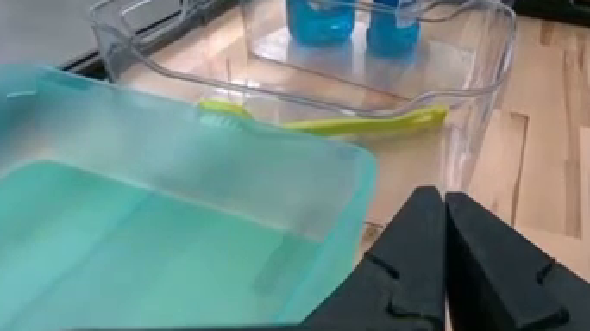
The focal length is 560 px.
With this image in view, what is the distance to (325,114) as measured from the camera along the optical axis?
1.292 ft

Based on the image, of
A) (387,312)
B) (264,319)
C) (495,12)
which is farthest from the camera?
(495,12)

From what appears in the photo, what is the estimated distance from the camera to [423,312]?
6.1 cm

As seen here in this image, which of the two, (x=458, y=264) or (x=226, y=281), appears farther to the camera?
(x=226, y=281)

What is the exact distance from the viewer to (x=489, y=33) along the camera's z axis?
482 mm

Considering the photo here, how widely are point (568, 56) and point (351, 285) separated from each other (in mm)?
587

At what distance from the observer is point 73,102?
39.1 cm

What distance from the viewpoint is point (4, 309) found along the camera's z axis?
12.64 inches

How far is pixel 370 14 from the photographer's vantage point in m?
0.521

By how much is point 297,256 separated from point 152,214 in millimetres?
99

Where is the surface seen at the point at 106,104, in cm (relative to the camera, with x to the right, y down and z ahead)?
(-11.7, -4.0, 38.0)

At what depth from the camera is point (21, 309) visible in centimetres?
32.0

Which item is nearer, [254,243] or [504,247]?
[504,247]

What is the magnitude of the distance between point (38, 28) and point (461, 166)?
2521 millimetres

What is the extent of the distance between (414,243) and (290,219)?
272 mm

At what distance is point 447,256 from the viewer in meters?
0.084

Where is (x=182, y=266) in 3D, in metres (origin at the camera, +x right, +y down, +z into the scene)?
(-0.061, 0.056, 0.335)

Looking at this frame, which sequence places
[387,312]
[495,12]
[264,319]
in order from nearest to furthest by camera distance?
[387,312]
[264,319]
[495,12]

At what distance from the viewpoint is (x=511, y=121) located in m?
0.468

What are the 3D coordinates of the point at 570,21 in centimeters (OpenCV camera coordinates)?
(35.1, -18.3, 65.5)

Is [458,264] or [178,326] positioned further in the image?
[178,326]

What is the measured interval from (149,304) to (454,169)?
7.88 inches

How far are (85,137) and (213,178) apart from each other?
0.096m
